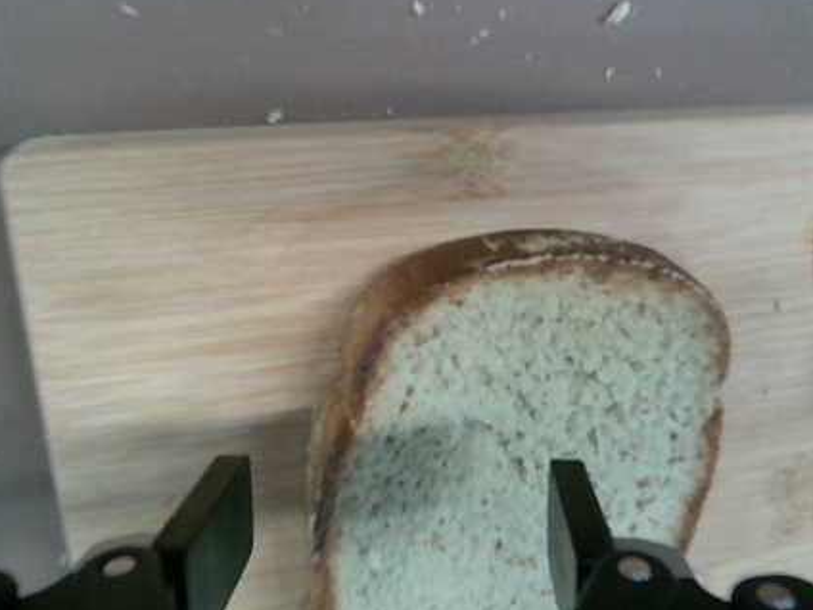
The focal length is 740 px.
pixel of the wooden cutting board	x=181, y=259
